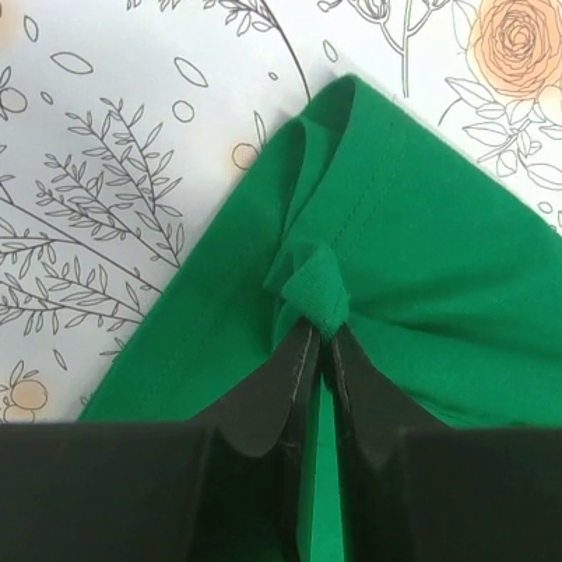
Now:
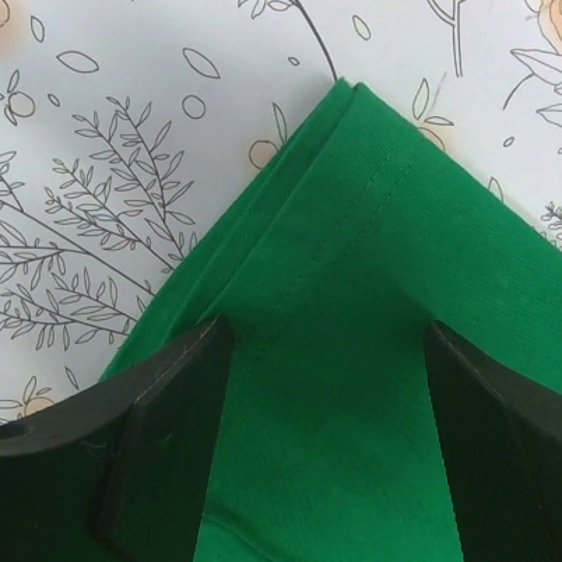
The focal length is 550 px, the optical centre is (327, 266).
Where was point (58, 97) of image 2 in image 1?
[51, 95]
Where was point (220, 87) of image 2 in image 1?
[207, 95]
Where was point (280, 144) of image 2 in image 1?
[259, 148]
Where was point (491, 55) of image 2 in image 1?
[430, 81]
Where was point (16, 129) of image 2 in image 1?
[6, 124]
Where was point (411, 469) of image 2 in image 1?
hidden
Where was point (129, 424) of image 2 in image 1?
on the gripper
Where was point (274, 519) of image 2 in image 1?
hidden
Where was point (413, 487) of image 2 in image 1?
hidden
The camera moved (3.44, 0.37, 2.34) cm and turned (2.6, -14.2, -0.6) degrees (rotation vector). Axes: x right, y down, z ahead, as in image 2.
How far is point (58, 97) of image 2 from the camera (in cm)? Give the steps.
In image 1: (51, 95)
Lens distortion: small
With the camera's turn undone = (51, 95) rotated by (-2.6, 14.2, 0.6) degrees = (209, 133)
Disparity in x = 209 - 58 = 151 px
Pixels from centre = 209 - 327 = -118 px
Depth = (focal length * move right - pixels from centre * move ahead) / disparity = (550 * 3.44 - (-118) * 2.34) / 151 = (1892 - (-276.12)) / 151 = 2168.12 / 151 = 14.4 cm
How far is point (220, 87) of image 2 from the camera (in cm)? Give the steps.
In image 1: (207, 95)
Lens distortion: small
With the camera's turn undone = (207, 95) rotated by (-2.6, 14.2, 0.6) degrees = (347, 125)
Disparity in x = 347 - 220 = 127 px
Pixels from centre = 347 - 327 = 20 px
Depth = (focal length * move right - pixels from centre * move ahead) / disparity = (550 * 3.44 - 20 * 2.34) / 127 = (1892 - 46.8) / 127 = 1845.2 / 127 = 14.5 cm
